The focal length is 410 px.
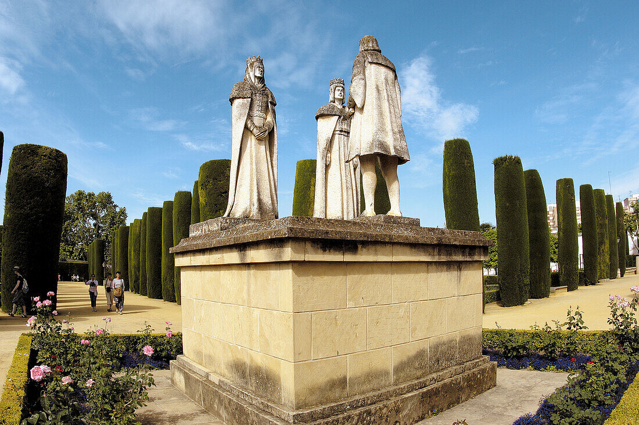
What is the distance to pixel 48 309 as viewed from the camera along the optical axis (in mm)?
6094

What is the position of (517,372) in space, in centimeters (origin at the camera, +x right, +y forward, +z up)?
(308, 641, -248)

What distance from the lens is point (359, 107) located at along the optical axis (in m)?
5.48

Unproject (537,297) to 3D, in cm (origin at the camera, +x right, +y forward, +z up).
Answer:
(1000, 1895, -393)

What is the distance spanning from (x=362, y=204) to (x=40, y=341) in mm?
13623

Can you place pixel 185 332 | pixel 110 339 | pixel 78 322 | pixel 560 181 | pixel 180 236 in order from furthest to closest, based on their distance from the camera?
1. pixel 560 181
2. pixel 180 236
3. pixel 78 322
4. pixel 110 339
5. pixel 185 332

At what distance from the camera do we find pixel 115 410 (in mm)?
3609

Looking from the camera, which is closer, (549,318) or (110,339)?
(110,339)

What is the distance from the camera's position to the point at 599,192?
89.5ft

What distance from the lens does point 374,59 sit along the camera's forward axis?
5.41m

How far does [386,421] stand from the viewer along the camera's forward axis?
400 cm

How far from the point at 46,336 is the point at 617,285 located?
2566 centimetres

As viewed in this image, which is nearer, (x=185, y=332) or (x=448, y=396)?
(x=448, y=396)

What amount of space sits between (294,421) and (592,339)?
6453 mm

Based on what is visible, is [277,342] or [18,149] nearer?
[277,342]

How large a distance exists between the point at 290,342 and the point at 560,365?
5206 millimetres

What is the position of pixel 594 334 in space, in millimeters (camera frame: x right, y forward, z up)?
(5210, 7809, -2300)

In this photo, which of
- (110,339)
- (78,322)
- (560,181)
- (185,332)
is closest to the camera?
(185,332)

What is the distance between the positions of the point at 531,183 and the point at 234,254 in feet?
63.0

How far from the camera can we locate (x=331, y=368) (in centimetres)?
379

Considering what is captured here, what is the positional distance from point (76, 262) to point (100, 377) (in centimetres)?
5001

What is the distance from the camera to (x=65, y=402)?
358 cm

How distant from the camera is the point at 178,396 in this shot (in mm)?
5387
